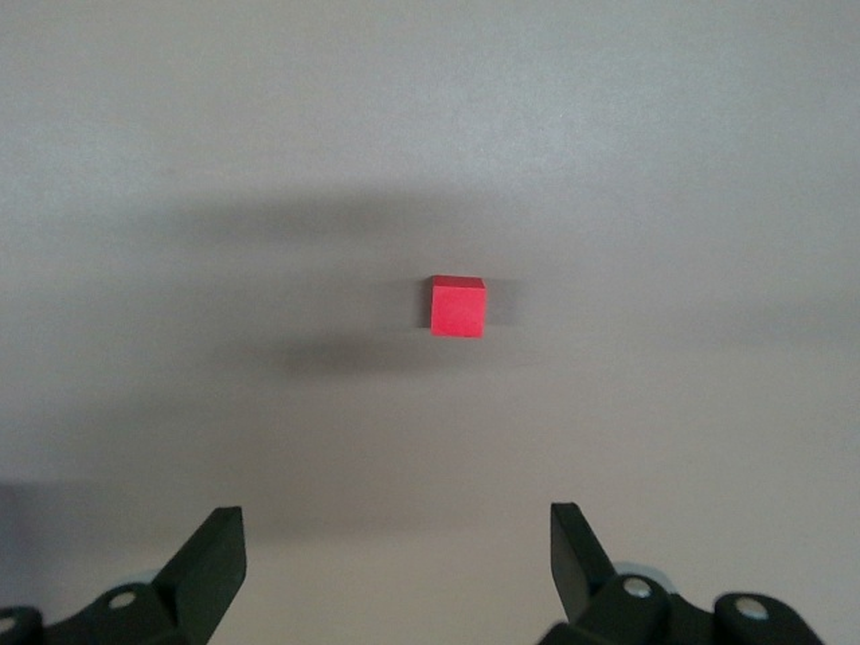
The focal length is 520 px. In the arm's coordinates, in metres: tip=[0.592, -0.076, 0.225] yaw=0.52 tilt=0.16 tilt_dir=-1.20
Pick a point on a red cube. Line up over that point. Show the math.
Red cube: pixel (458, 309)
Where the gripper would land: (422, 320)
Offset right in the image ≈ 0.026 m
Offset up in the image ≈ 0.016 m
Image right, in the arm's axes = (cos(yaw), sin(yaw)) = (cos(0.52), sin(0.52)) = (0.868, 0.497)
Image up, in the arm's axes = (-sin(yaw), cos(yaw)) = (-0.497, 0.868)
Move = offset right · image right + offset up · image up = 0.026 · (0.868, 0.497) + 0.016 · (-0.497, 0.868) = (0.015, 0.027) m
Goal = tip + move = (0.592, -0.076) + (0.015, 0.027) = (0.607, -0.049) m
Length of the move = √(0.015² + 0.027²) = 0.031 m
Lined up before moving (within 0.02 m)? 0.031 ≥ 0.02, so no
